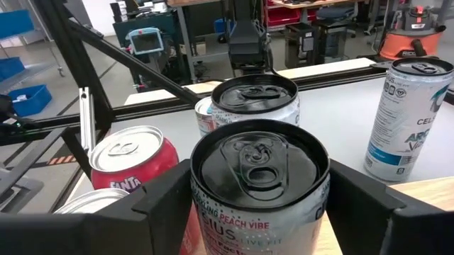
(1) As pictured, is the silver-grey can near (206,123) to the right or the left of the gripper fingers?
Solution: left
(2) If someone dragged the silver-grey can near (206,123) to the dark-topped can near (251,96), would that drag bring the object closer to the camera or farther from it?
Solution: closer
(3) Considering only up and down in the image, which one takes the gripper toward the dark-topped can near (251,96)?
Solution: up
